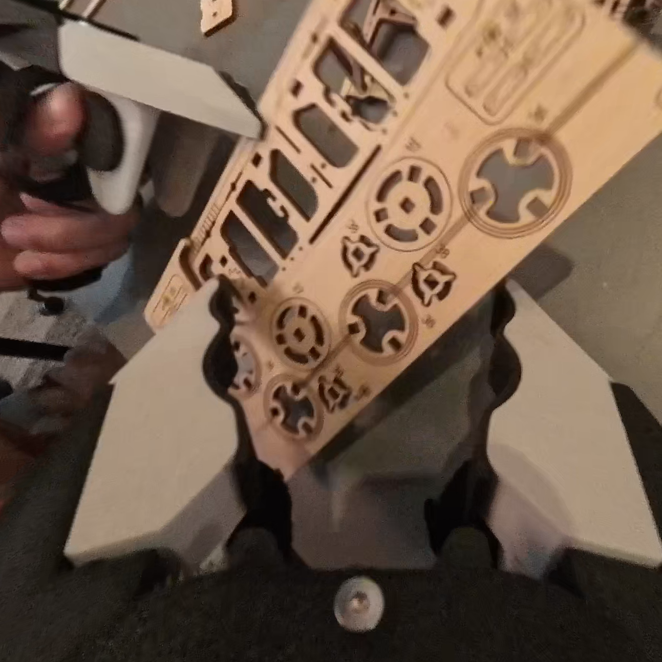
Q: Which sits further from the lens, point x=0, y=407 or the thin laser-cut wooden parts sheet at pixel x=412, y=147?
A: Point x=0, y=407
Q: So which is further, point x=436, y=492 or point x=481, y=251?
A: Point x=436, y=492
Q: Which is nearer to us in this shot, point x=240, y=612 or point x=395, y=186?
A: Point x=240, y=612
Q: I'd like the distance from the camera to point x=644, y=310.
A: Approx. 12.2 centimetres
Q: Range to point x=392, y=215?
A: Approx. 11.3 centimetres
